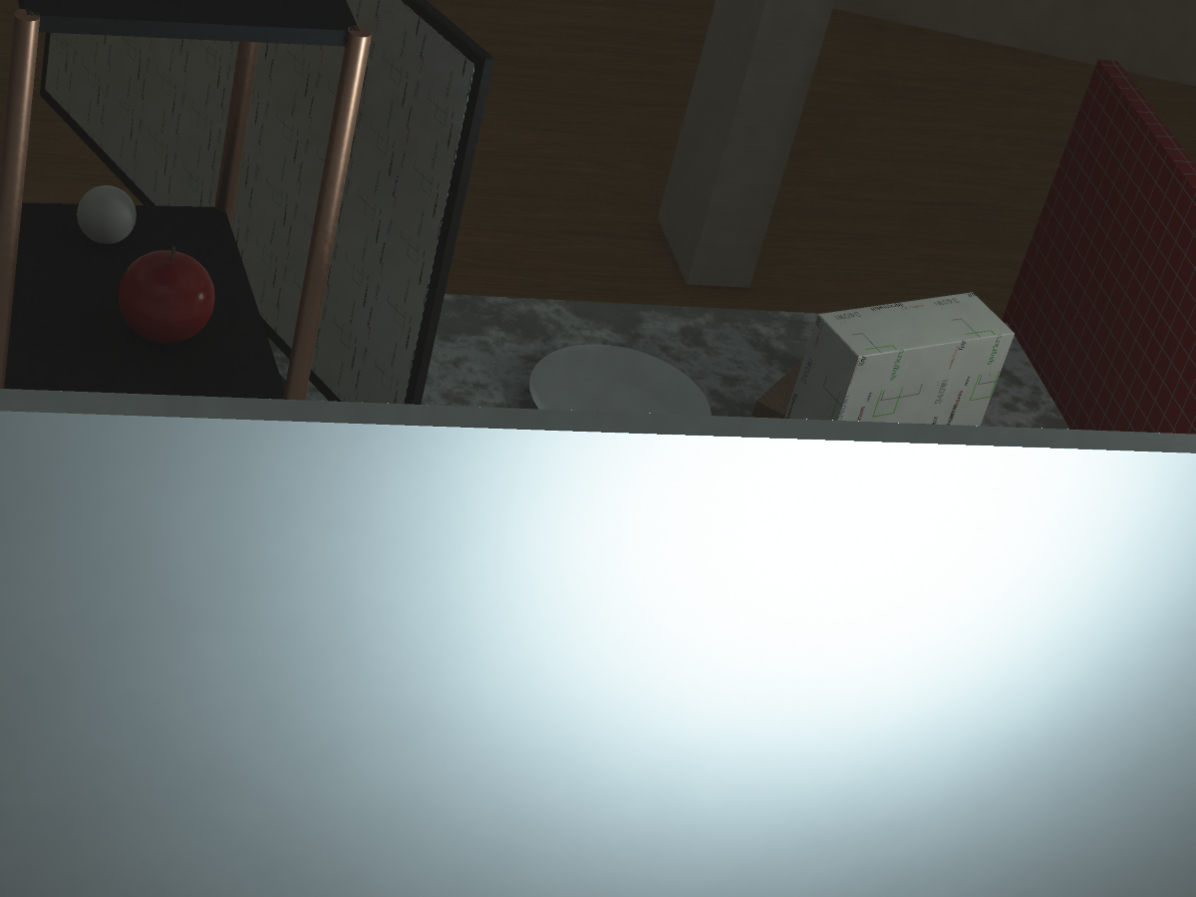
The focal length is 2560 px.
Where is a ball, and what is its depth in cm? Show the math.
Location: (107, 214)
Edge pixels: (85, 194), (127, 235)
Apparent size = √((127 - 85)² + (235 - 194)²) = 59 px
True size ≈ 3.9 cm
Distance from the camera = focal length · true size / apparent size = 2560 · 3.9 / 59 = 169.2 cm
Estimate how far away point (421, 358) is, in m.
1.822
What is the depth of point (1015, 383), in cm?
241.6
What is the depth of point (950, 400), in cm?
209.7
